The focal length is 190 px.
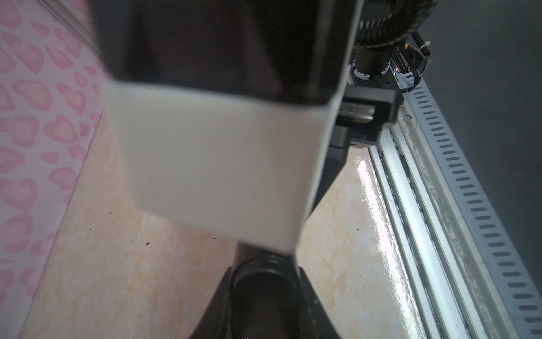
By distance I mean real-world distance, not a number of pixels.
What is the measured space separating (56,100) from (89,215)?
0.324 m

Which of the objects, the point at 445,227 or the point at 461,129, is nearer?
the point at 445,227

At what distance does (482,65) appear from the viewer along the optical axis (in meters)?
0.347

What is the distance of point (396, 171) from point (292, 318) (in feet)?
1.086

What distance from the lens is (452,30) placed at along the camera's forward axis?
39.0 cm

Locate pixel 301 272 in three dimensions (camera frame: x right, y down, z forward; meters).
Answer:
(0.018, 0.045, 0.088)

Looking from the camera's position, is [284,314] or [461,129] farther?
[461,129]

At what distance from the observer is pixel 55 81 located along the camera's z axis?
1.698 ft

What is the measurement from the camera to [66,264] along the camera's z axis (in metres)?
0.411

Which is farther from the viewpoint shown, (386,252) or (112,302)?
(112,302)

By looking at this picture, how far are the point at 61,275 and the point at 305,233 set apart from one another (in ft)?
1.715

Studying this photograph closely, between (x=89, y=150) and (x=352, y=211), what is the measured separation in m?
0.694

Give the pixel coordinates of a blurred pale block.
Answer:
[219, 158]

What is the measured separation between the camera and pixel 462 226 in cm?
26.7

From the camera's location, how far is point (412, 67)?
38.2 centimetres

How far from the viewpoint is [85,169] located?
51.7 cm

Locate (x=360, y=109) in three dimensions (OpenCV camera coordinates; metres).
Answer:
(0.045, -0.026, 0.088)

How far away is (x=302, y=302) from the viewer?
0.237 feet
